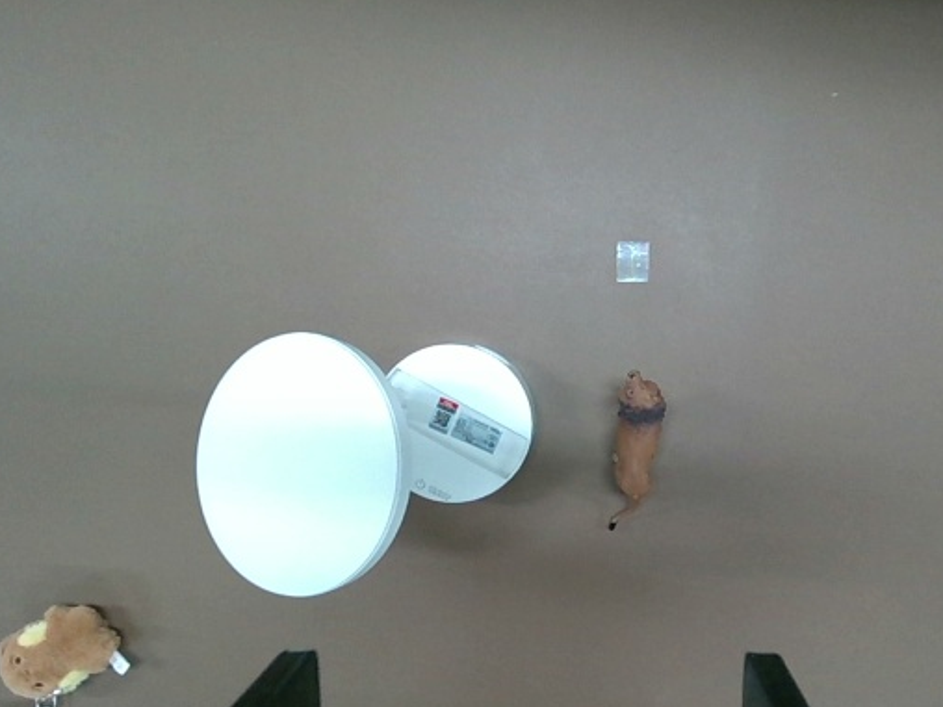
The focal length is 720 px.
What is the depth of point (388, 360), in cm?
55.4
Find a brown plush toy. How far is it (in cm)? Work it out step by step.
Location: (73, 644)
Edges: (36, 621), (78, 683)
Apparent span = √((78 - 36)² + (683 - 621)²) = 75 px
True span ≈ 5.7 cm
Distance = focal length · true span / apparent span = 720 · 5.7 / 75 = 54.7 cm
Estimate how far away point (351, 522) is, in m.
0.314
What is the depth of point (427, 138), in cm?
53.7
